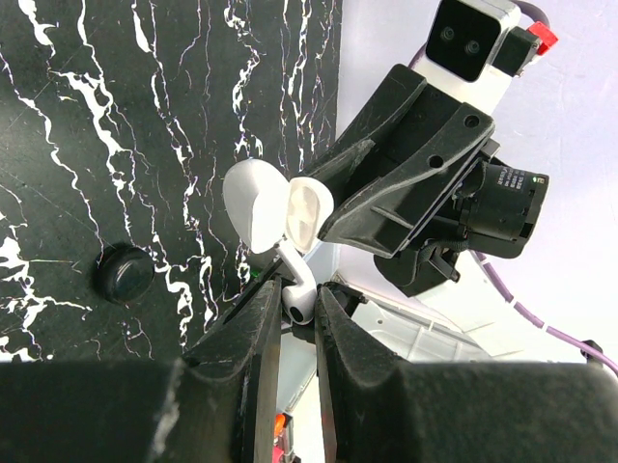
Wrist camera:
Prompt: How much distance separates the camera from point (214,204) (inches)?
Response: approx. 16.1 inches

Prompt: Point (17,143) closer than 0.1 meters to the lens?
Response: no

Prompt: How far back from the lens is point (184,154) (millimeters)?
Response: approx. 345 millimeters

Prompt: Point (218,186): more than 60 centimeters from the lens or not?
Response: no

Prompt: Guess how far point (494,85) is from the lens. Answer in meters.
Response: approx. 0.230 meters

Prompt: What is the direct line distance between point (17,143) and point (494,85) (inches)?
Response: approx. 11.3 inches

